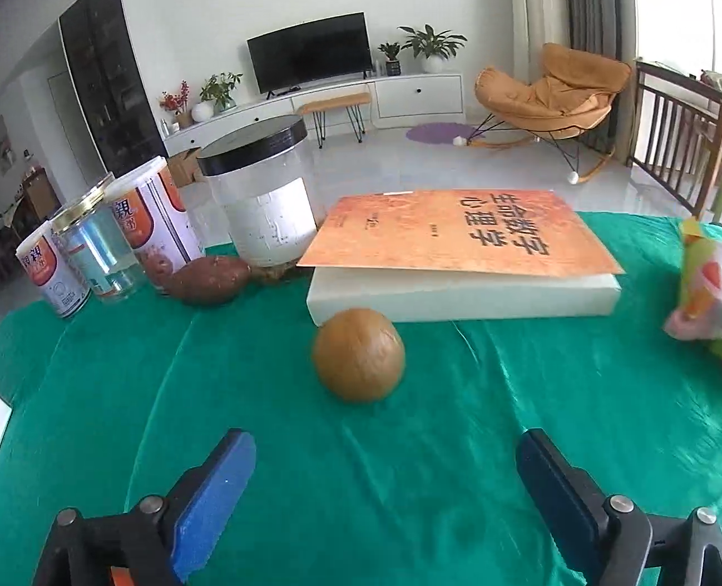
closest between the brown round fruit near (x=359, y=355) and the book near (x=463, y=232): the brown round fruit
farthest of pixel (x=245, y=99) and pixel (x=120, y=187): pixel (x=245, y=99)
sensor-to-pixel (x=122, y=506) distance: 6 in
